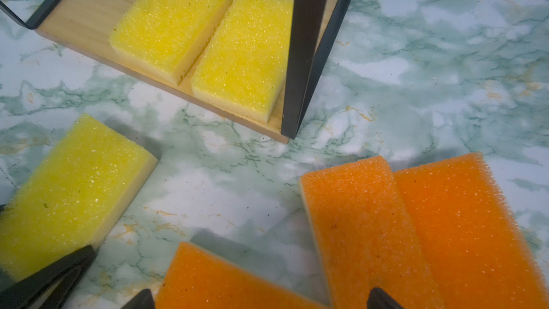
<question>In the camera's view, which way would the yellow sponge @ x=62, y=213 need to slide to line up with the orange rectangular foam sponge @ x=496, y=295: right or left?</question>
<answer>right</answer>
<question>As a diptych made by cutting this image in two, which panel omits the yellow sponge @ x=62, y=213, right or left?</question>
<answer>right</answer>
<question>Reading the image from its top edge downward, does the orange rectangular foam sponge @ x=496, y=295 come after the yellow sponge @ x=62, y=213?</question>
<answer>yes</answer>
